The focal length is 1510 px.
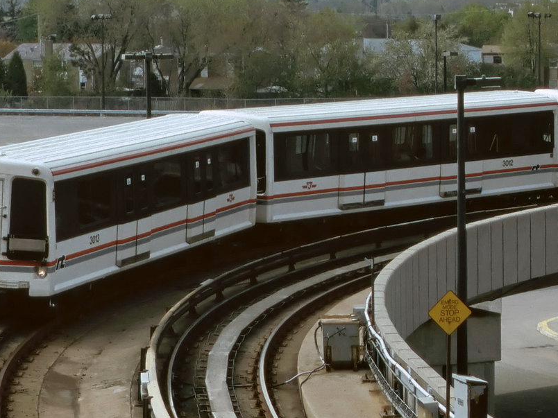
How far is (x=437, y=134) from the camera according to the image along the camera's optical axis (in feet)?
119

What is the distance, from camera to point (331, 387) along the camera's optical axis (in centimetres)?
2300

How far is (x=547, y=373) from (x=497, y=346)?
13118 millimetres

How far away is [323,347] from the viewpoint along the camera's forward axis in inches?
964

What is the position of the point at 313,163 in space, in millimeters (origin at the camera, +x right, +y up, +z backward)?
(783, 1020, -34188)

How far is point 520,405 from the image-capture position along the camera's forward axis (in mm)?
36672

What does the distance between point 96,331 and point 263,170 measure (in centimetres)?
729

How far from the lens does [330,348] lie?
2411 centimetres

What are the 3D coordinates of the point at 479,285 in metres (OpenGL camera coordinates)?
(3.89, -1.48, -28.97)

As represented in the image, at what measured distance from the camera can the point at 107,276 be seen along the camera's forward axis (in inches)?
1116

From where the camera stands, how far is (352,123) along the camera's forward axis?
34.6 meters

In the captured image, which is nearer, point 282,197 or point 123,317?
point 123,317

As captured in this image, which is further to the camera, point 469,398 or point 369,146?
point 369,146

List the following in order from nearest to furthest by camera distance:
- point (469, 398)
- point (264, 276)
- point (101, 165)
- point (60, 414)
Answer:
point (469, 398) < point (60, 414) < point (101, 165) < point (264, 276)

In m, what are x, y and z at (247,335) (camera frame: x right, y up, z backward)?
(-0.57, -2.30, -27.37)

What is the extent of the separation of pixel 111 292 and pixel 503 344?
695 inches

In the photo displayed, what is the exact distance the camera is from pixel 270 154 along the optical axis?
33226 mm

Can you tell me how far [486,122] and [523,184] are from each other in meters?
2.21

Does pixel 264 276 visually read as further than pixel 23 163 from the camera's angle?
Yes

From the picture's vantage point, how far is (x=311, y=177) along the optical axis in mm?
34211

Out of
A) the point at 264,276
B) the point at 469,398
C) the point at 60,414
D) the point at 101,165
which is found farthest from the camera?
the point at 264,276

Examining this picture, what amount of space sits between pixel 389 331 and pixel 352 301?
23.8 ft

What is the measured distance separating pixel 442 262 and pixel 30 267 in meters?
7.67
